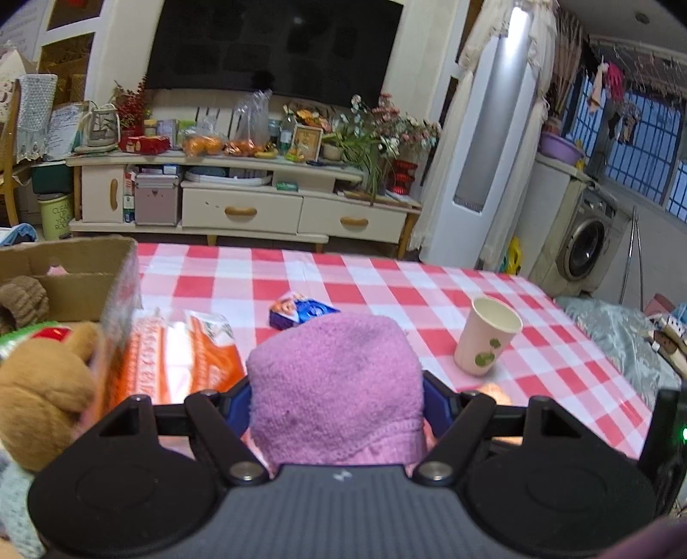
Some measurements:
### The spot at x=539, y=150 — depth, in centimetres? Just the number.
149.4

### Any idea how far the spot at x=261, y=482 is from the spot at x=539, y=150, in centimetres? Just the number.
209.8

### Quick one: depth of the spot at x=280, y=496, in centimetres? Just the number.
5.2

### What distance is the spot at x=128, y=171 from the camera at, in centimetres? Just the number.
101.2

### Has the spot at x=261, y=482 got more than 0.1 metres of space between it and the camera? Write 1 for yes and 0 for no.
0

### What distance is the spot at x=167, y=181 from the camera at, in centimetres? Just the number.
106.8

